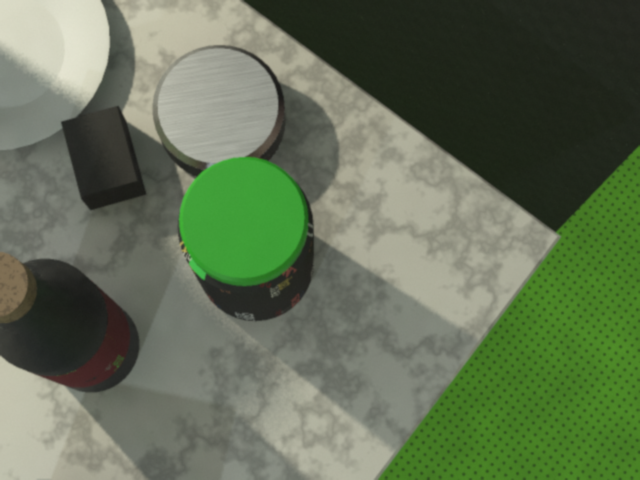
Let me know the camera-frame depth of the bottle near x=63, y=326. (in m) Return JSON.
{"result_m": 0.569}
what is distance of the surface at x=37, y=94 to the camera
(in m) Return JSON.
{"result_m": 0.764}
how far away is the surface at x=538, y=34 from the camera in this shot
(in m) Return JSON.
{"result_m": 0.834}
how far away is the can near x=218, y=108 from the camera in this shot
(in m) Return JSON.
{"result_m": 0.730}
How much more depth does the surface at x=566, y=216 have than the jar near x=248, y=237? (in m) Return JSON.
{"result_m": 0.509}
